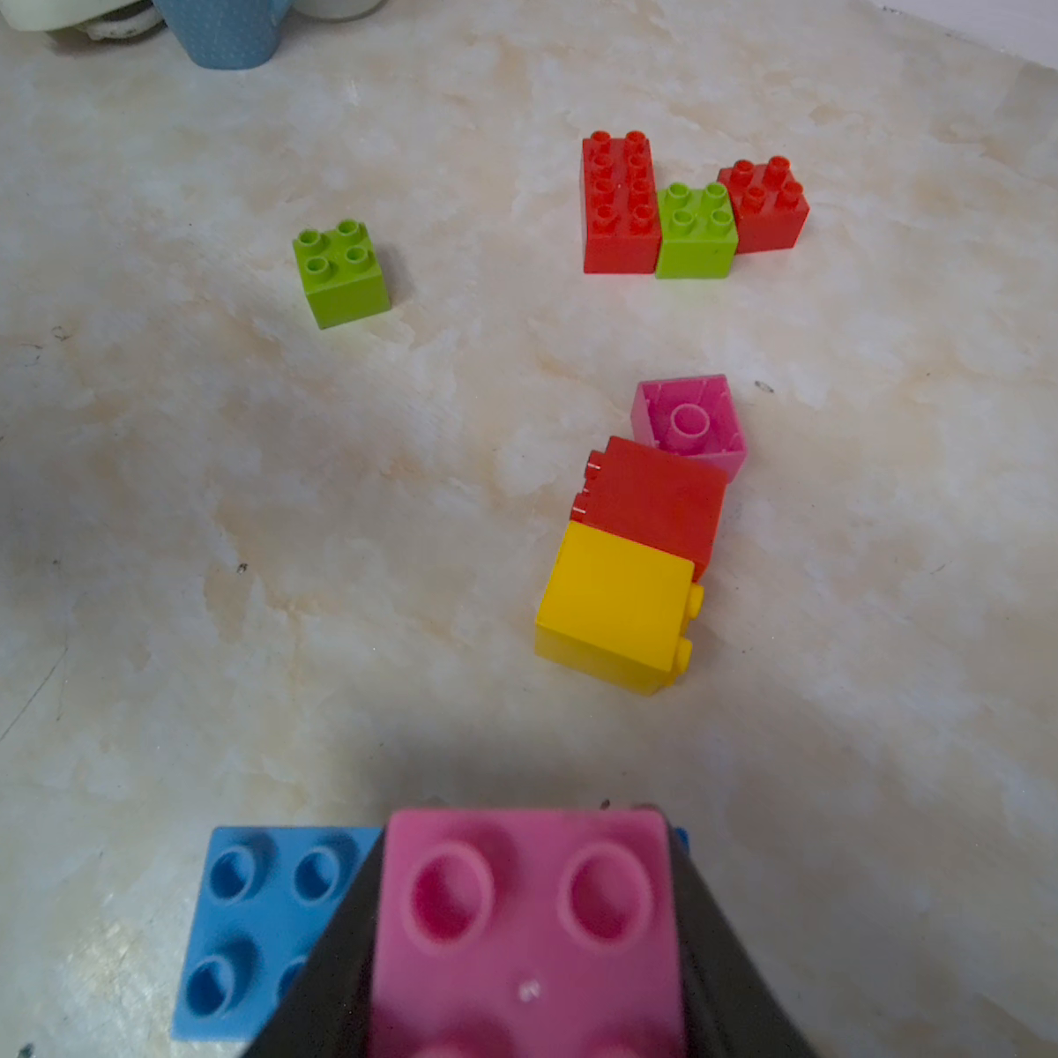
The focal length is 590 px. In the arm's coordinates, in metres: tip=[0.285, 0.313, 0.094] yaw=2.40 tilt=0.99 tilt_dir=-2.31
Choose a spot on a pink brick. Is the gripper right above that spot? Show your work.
Pink brick: pixel (528, 935)
Spot straight below the gripper: (531, 847)
Offset right in the image ~ 0.000 m
Offset up in the image ~ -0.010 m
Image right, in the arm's axes = (cos(yaw), sin(yaw)) = (cos(2.40), sin(2.40)) = (-0.737, 0.675)
Image up, in the arm's axes = (-sin(yaw), cos(yaw)) = (-0.675, -0.737)
Move = offset right * image right + offset up * image up = 0.000 * (-0.737, 0.675) + (-0.010) * (-0.675, -0.737) = (0.007, 0.007) m
Goal = tip + move = (0.285, 0.313) + (0.007, 0.007) = (0.292, 0.320) m
Distance to move = sqrt(0.007**2 + 0.007**2) = 0.010 m
Lined up (within 0.02 m)? 0.010 < 0.02, so yes
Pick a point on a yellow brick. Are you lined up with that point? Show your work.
Yellow brick: pixel (622, 600)
Spot straight below the gripper: (531, 847)
Offset right in the image ~ 0.025 m
Offset up in the image ~ 0.060 m
Image right, in the arm's axes = (cos(yaw), sin(yaw)) = (cos(2.40), sin(2.40)) = (-0.737, 0.675)
Image up, in the arm's axes = (-sin(yaw), cos(yaw)) = (-0.675, -0.737)
Move = offset right * image right + offset up * image up = 0.025 * (-0.737, 0.675) + 0.060 * (-0.675, -0.737) = (-0.059, -0.027) m
Goal = tip + move = (0.285, 0.313) + (-0.059, -0.027) = (0.226, 0.286) m
Distance to move = sqrt((-0.059)**2 + (-0.027)**2) = 0.065 m
Lined up (within 0.02 m)? 0.065 >= 0.02, so no
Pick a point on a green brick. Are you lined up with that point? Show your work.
Green brick: pixel (346, 292)
Spot straight below the gripper: (531, 847)
Offset right in the image ~ -0.077 m
Offset up in the image ~ 0.189 m
Image right, in the arm's axes = (cos(yaw), sin(yaw)) = (cos(2.40), sin(2.40)) = (-0.737, 0.675)
Image up, in the arm's axes = (-sin(yaw), cos(yaw)) = (-0.675, -0.737)
Move = offset right * image right + offset up * image up = -0.077 * (-0.737, 0.675) + 0.189 * (-0.675, -0.737) = (-0.071, -0.191) m
Goal = tip + move = (0.285, 0.313) + (-0.071, -0.191) = (0.214, 0.122) m
Distance to move = sqrt((-0.071)**2 + (-0.191)**2) = 0.204 m
Lined up (within 0.02 m)? 0.204 >= 0.02, so no
